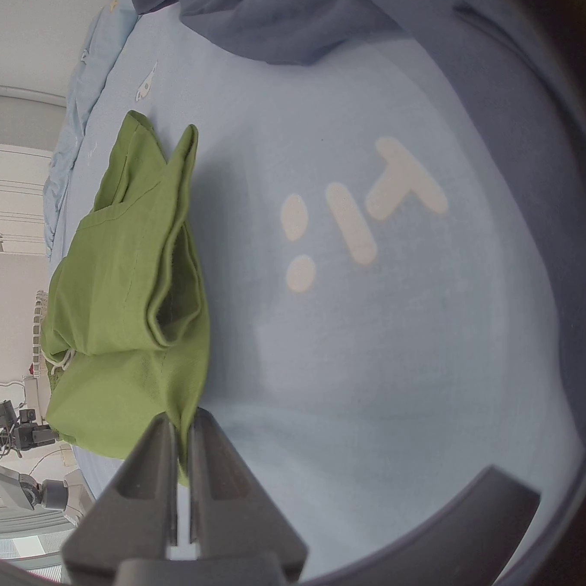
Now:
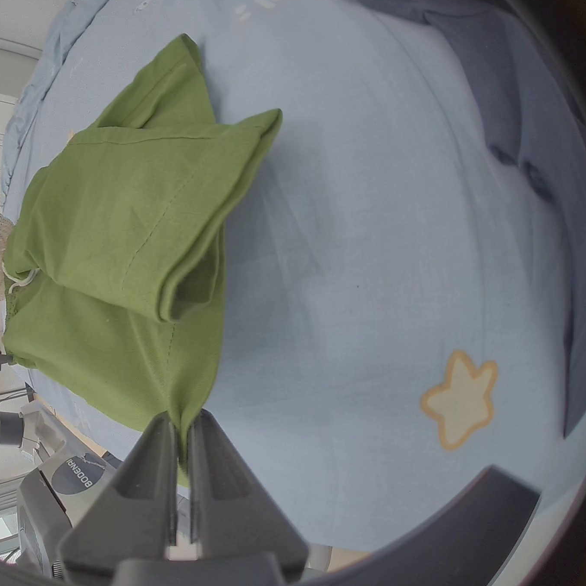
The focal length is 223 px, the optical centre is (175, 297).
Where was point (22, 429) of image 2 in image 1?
[66, 497]
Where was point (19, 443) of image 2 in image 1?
[63, 508]
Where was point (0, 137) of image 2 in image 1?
[42, 188]
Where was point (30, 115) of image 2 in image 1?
[63, 182]
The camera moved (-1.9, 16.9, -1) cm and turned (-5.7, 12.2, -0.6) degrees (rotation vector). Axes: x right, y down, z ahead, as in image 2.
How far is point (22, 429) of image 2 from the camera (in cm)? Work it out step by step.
In image 1: (66, 497)
Lens distortion: too large to triangulate
Depth by eye ≈ 40.8 cm
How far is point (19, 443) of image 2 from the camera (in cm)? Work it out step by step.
In image 1: (63, 508)
Lens distortion: too large to triangulate
Depth by eye ≈ 39.9 cm
